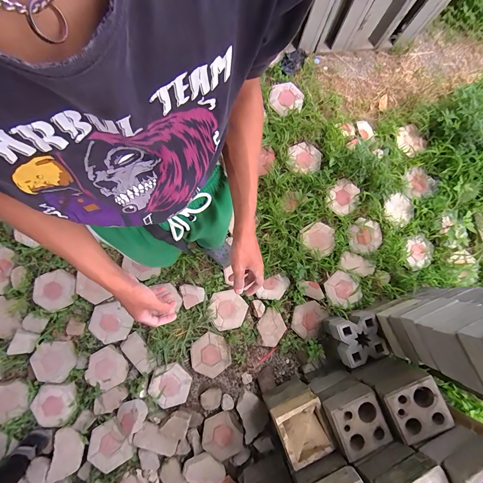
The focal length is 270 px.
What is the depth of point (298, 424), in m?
1.052
